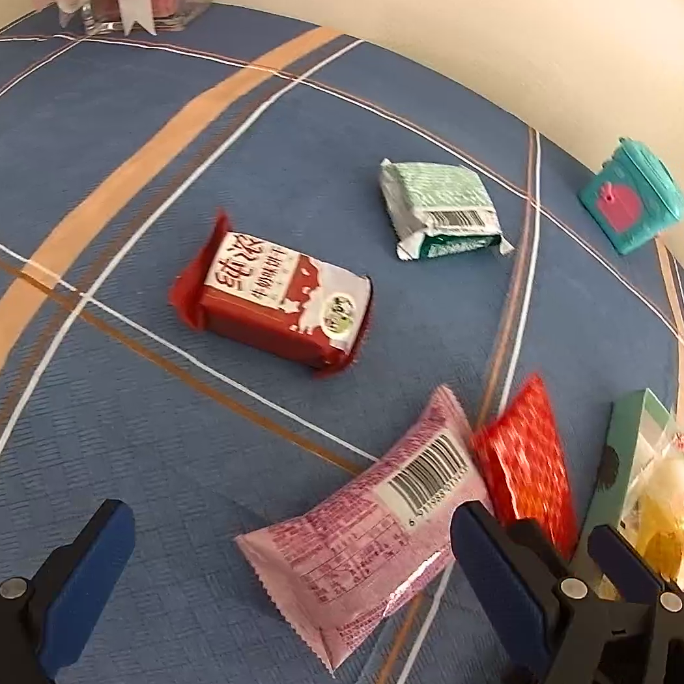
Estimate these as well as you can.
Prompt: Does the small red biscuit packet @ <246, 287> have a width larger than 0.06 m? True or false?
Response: False

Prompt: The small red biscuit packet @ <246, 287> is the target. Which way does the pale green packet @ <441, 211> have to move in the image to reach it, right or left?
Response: Left

